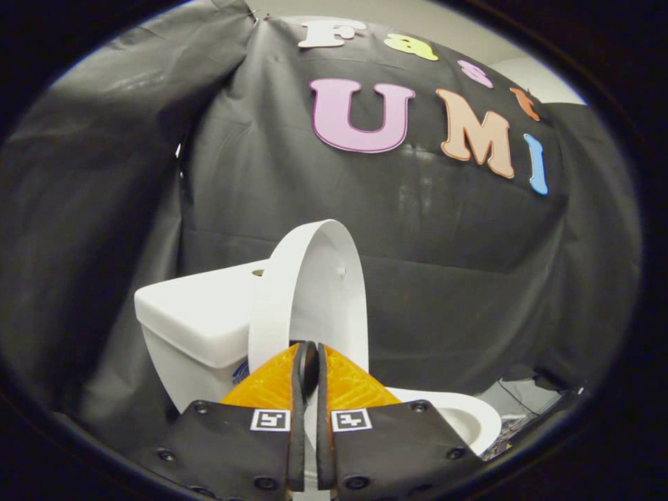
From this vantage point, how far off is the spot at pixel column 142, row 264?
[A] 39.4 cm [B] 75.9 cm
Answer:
[A]
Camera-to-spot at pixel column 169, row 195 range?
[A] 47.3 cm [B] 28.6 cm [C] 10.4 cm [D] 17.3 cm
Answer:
[A]
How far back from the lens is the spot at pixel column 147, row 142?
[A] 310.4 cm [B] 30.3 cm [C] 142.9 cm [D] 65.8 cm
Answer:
[B]
